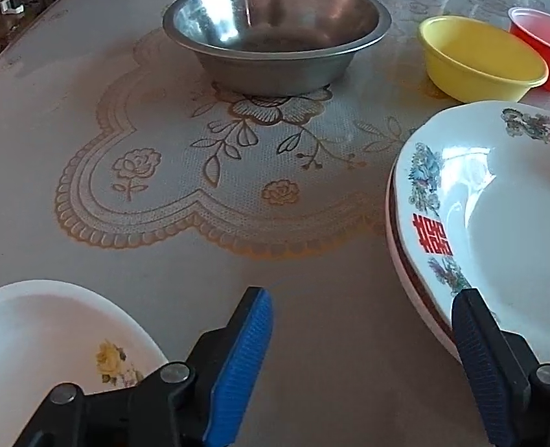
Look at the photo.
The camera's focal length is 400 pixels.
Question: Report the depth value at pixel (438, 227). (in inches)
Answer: Around 6.6 in.

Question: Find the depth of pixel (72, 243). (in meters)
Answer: Around 0.207 m.

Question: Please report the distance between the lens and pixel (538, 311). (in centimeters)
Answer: Around 16.5 cm.

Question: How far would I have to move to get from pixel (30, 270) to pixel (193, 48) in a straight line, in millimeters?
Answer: Around 166 mm.

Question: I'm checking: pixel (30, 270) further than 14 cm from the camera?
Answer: Yes.

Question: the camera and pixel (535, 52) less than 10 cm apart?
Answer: No.

